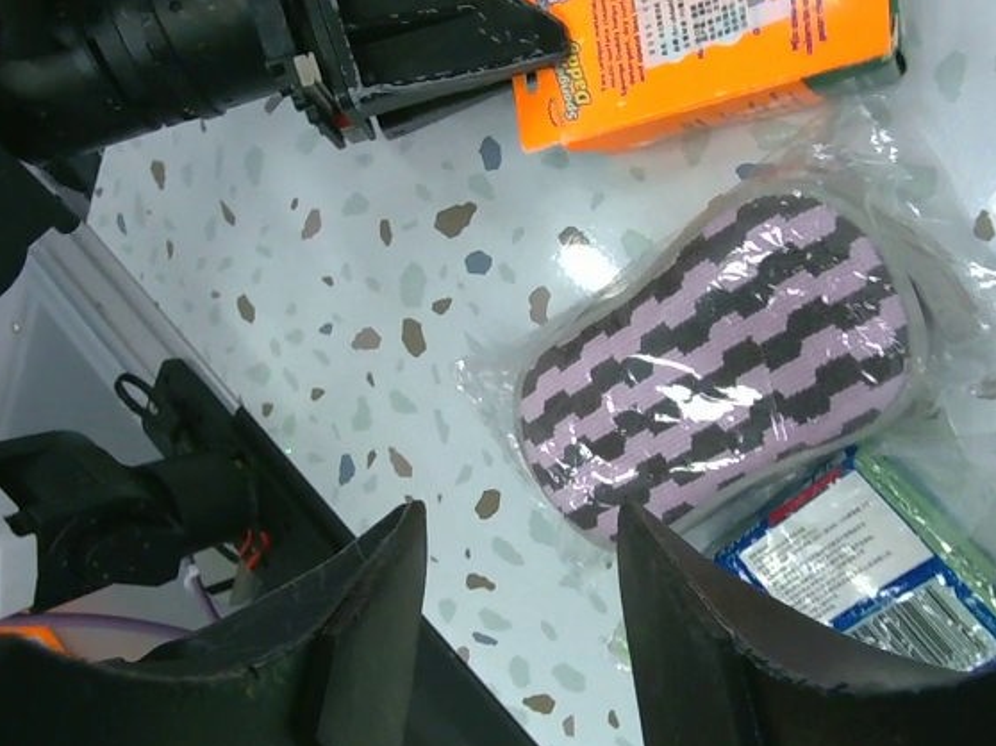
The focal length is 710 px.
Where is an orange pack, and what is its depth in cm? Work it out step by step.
Location: (657, 68)
Edge pixels: (531, 74), (900, 74)
Apparent span = 900 − 531 = 369 px
Physical span ≈ 12.8 cm
Distance from the camera = focal length × physical span ÷ apparent span = 710 × 12.8 ÷ 369 = 24.6 cm
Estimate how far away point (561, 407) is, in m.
0.28
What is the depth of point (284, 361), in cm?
43.4
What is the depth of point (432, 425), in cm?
38.4
